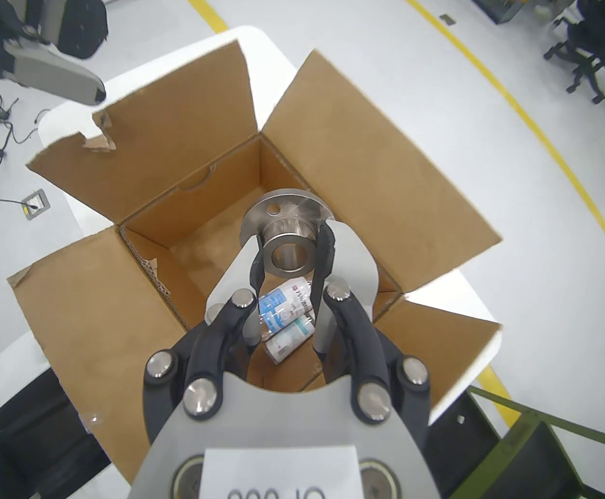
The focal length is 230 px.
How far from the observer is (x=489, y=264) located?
1242mm

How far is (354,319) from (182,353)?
0.190 feet

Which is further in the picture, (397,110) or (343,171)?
(397,110)

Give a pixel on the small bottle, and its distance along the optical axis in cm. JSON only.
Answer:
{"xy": [288, 339], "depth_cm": 38.2}

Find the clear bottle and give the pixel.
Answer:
(284, 301)

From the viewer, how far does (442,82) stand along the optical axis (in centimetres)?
141.7

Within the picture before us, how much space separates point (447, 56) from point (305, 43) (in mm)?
1002

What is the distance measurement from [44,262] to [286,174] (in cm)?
31.3

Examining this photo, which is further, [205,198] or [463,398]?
[463,398]

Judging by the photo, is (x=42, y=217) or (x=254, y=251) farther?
(x=42, y=217)

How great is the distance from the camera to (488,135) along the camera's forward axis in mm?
1391

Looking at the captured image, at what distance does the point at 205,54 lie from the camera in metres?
0.20

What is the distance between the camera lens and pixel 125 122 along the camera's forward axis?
195 millimetres

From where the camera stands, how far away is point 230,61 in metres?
0.22

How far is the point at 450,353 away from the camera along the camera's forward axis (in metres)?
0.18

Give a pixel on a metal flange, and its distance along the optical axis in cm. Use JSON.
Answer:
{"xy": [286, 221], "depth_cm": 12.0}

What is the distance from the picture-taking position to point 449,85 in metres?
1.42

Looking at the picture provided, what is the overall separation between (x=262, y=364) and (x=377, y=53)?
1.85 m

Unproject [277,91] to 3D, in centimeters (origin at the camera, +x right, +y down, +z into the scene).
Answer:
(-6.1, -38.1, 52.7)

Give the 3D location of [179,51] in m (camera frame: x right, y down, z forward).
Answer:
(-0.306, -0.490, 0.510)
